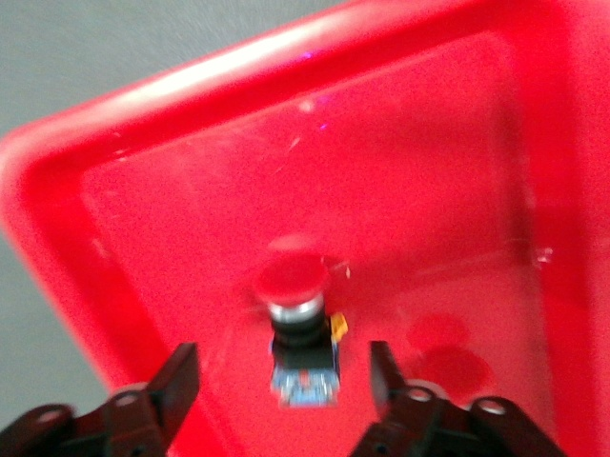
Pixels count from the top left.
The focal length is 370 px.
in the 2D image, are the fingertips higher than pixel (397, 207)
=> No
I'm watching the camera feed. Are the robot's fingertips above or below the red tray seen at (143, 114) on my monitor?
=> Below
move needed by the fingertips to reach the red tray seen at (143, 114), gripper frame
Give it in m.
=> Left: 0.060m, up: 0.113m, forward: 0.002m
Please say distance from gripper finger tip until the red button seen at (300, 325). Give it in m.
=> Approx. 0.027m
